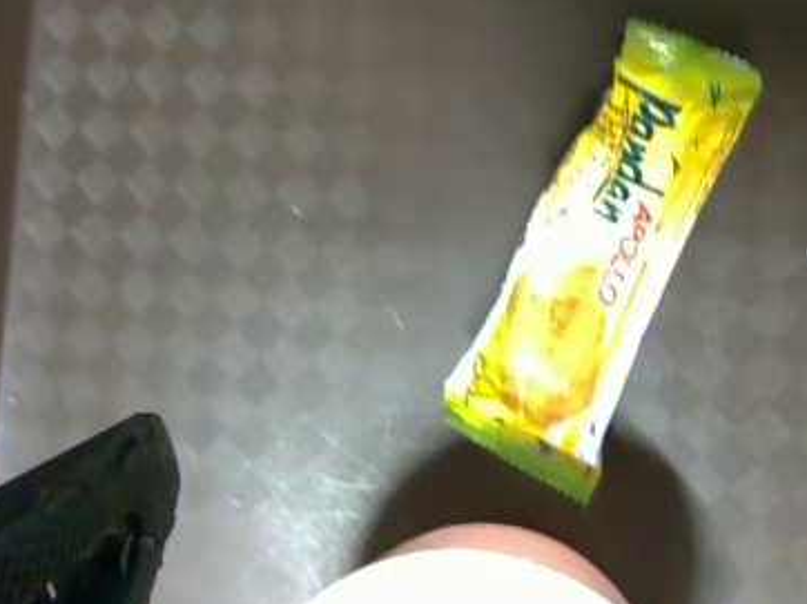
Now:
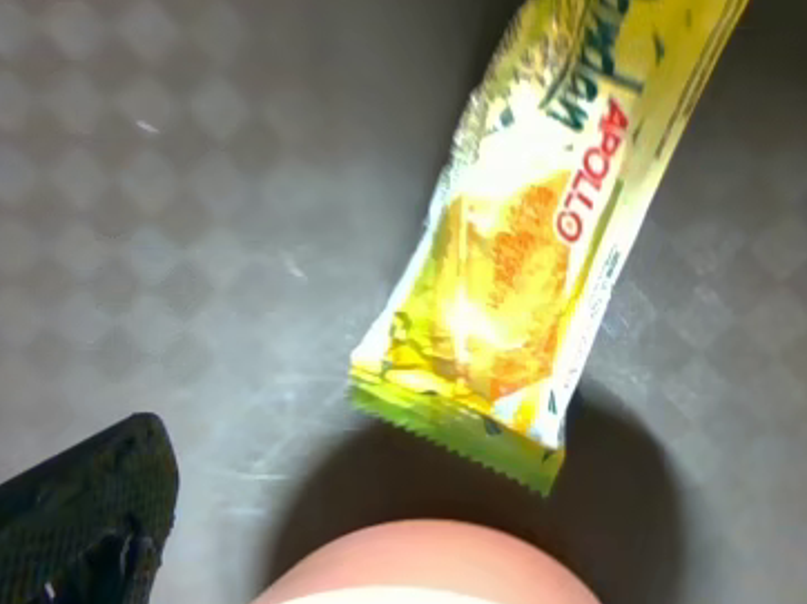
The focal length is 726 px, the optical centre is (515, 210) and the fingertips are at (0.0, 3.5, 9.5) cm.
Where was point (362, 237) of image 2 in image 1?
[450, 299]
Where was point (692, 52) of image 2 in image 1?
[699, 168]
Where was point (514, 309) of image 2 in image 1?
[564, 357]
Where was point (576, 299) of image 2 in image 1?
[611, 351]
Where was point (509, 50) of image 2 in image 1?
[568, 163]
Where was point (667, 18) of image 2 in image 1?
[681, 144]
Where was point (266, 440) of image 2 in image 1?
[367, 456]
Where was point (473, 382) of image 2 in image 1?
[531, 413]
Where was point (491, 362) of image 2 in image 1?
[545, 397]
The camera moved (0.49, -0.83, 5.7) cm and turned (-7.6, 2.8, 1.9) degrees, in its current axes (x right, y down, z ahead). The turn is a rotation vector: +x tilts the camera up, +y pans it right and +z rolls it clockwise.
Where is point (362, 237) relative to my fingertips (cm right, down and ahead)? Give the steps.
Same point in image 1: (450, 299)
Lens distortion: small
With the camera's turn undone = (450, 299) rotated by (7.6, -2.8, -1.9) degrees = (416, 205)
Disparity in x = 416 - 362 = 54 px
Pixels from centre = 416 - 515 = -99 px
Depth = (focal length · move right - pixels from centre · move ahead) / disparity = (726 · 0.49 - (-99) · 5.7) / 54 = (355.74 - (-564.3)) / 54 = 920.04 / 54 = 17.0 cm
Right of the camera = (x - centre x) · depth / focal length = (362 - 515) · 17.0 / 726 = -3.6 cm
Down from the camera = (y - centre y) · depth / focal length = (237 - 210) · 17.0 / 726 = 0.6 cm
Offset = (right, down, depth) - fingertips = (-3.6, 0.6, 17.0) - (0.0, 3.5, 9.5) = (-3.6, -2.9, 7.5) cm
Is that point where the fingertips would close? no
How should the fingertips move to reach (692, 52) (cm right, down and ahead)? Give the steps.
Same point in image 1: (699, 168)
Lens distortion: small
With the camera's turn undone = (699, 168) rotated by (7.6, -2.8, -1.9) degrees = (661, 65)
Disparity in x = 661 - 692 = -31 px
Pixels from centre = 661 - 515 = 146 px
Depth = (focal length · move right - pixels from centre · move ahead) / disparity = (726 · 0.49 - 146 · 5.7) / (-31) = (355.74 - 832.2) / (-31) = -476.46 / (-31) = 15.4 cm
Right of the camera = (x - centre x) · depth / focal length = (692 - 515) · 15.4 / 726 = 3.8 cm
Down from the camera = (y - centre y) · depth / focal length = (52 - 210) · 15.4 / 726 = -3.4 cm
Offset = (right, down, depth) - fingertips = (3.8, -3.4, 15.4) - (0.0, 3.5, 9.5) = (3.8, -6.9, 5.9) cm
Is that point where the fingertips would close? no
